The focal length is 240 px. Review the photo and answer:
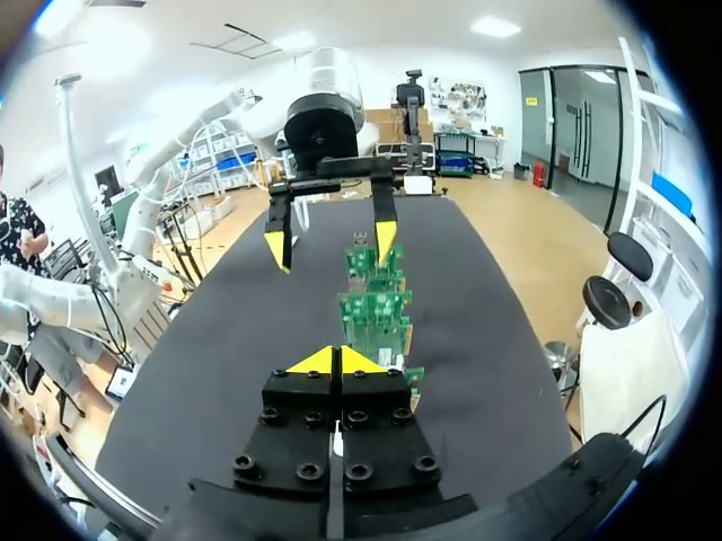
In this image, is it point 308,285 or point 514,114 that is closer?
point 308,285

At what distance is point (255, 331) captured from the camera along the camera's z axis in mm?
369

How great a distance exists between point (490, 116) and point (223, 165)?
526.4 cm

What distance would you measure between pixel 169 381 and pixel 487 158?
16.110ft

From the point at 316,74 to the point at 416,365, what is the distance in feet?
1.35

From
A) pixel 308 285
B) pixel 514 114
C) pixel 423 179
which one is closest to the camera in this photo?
pixel 308 285

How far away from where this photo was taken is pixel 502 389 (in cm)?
22.5

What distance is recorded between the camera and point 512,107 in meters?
2.98

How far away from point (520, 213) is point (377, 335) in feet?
9.66

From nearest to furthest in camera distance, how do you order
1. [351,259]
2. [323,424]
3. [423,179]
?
[323,424] < [351,259] < [423,179]

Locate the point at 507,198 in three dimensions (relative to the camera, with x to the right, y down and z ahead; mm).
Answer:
(2191, -873, 2620)

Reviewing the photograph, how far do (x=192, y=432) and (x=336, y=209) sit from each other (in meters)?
0.70

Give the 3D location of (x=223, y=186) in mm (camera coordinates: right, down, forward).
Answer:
(-2550, -1601, 4337)

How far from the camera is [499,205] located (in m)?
2.46

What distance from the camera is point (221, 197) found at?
11.440 feet

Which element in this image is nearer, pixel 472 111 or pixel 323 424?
pixel 323 424

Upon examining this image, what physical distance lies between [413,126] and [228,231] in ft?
8.11

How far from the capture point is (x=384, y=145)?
3.44 m

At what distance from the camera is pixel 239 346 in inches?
13.50

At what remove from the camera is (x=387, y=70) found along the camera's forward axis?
9.823 ft

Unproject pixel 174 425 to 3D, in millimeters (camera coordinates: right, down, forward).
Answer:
(-246, 234, 212)

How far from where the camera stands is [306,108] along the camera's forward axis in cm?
17.5

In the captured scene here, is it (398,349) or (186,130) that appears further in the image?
(186,130)
